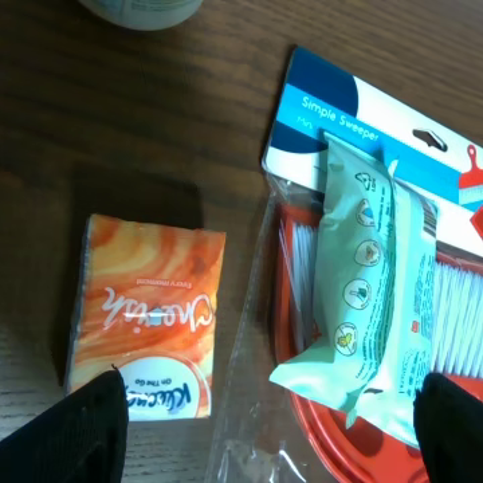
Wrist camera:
Look at the brush pack located at <470, 319>: is the orange tissue pack located at <146, 322> to its left or its right in the photo?
Left.
Look at the orange tissue pack located at <146, 322>. Is the brush pack located at <470, 319> farther from the camera than that, or closer?
Farther.
